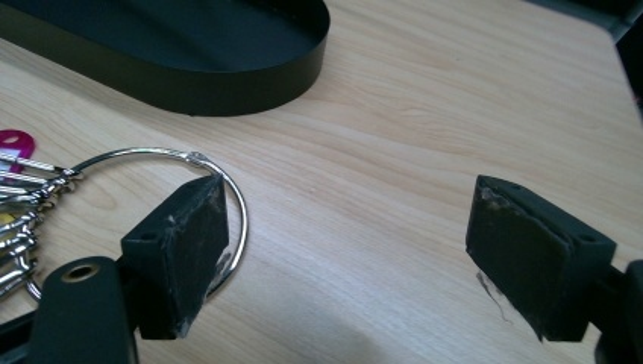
Question: From point [596, 298], how far is point [505, 247], in millimeters? Just the number.
Answer: 20

Question: what is distance of point [537, 100] to the camera
Give it in millimeters. Just the number.
Answer: 265

Question: Please tell me the depth of point [560, 329] as seen from the camera. Give it in millimeters. Just the number.
Answer: 67

Question: Estimate depth: point [343, 207]. Give it in millimeters. Just the number.
Answer: 168

Question: Say the depth of point [505, 247]. Give it in millimeters. Just the number.
Answer: 80

Question: What is the depth value of point [208, 120], in millimeters? Just the number.
Answer: 190

Question: Identify whichever of point [90, 41] and point [596, 298] lies farther from the camera.
Answer: point [90, 41]

Question: Let me check the distance from point [560, 329] to point [343, 207]. Give it in millimeters. Just the number.
Answer: 109

